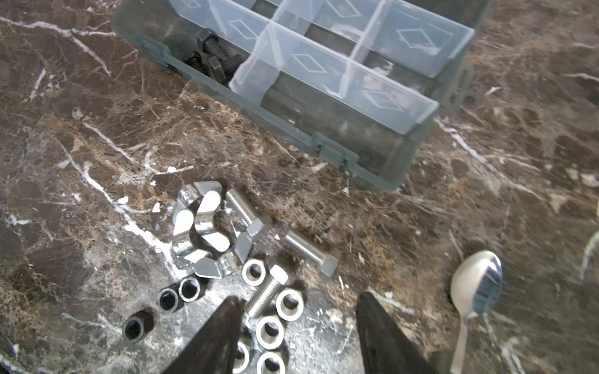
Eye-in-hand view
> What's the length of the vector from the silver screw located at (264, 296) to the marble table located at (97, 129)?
254 mm.
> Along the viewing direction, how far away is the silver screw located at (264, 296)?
177 mm.
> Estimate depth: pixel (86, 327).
201 mm.
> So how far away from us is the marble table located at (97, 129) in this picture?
237 mm.
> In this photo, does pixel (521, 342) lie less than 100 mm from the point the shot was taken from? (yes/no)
No.
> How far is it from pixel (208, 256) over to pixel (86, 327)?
137 mm.
